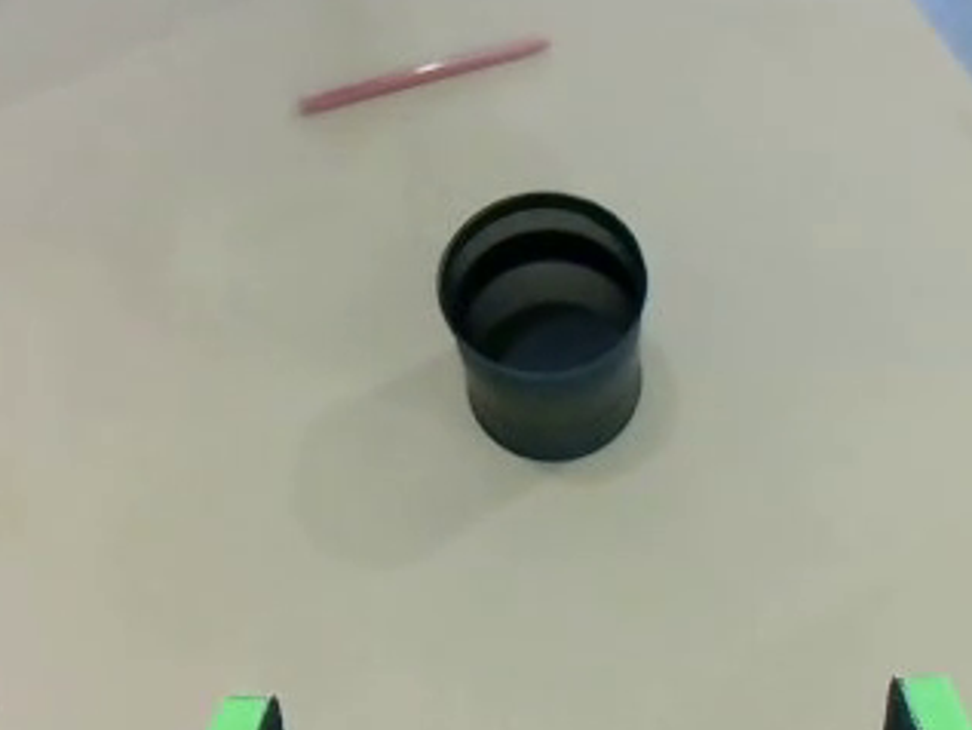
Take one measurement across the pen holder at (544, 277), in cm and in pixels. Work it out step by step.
Real size ≈ 11.8 cm
Edges: (542, 194), (542, 458)
Size in the image = 458 − 194 = 264 px
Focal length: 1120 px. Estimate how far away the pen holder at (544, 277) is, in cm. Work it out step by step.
Depth = focal length × real size ÷ size in the image = 1120 × 11.8 ÷ 264 = 50.1 cm
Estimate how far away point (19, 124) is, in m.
0.602
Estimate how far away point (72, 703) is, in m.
0.470
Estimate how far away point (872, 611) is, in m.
0.476
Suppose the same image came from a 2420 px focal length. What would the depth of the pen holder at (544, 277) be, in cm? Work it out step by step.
Depth = focal length × real size ÷ size in the image = 2420 × 11.8 ÷ 264 = 108.2 cm
